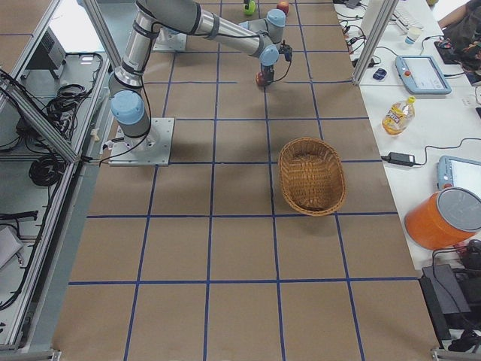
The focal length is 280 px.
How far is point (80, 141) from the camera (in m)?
2.059
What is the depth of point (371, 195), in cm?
109.4
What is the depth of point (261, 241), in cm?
101.0
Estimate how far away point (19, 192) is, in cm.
184.7
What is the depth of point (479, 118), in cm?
139.2
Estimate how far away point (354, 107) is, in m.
1.330
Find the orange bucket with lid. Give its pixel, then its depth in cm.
(446, 218), 91.7 cm
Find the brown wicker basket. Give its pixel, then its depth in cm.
(313, 176), 111.9 cm
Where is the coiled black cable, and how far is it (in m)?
(47, 171), 1.989 m
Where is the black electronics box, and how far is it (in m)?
(443, 293), 0.919 m
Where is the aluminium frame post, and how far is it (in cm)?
(385, 14), 110.1 cm
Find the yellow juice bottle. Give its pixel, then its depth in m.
(397, 119), 1.273 m
